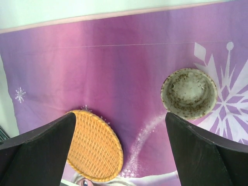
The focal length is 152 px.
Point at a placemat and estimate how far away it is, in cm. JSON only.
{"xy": [116, 65], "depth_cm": 27.6}
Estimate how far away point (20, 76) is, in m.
0.398
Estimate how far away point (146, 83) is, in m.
0.261
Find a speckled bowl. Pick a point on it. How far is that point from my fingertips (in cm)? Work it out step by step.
Where the fingertips would meet: at (120, 114), depth ≈ 14.9 cm
Speckled bowl: at (189, 93), depth ≈ 23.5 cm
Forward = object depth - fingertip depth = 23.5 - 14.9 = 8.6 cm
Right of the fingertips ≈ 10.6 cm
Down from the fingertips ≈ -2.1 cm
Distance = √(forward² + right² + down²) = √(8.6² + 10.6² + (-2.1)²) = 13.8 cm
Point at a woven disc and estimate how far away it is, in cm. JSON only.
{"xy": [93, 145], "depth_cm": 34.8}
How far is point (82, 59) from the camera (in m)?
0.303
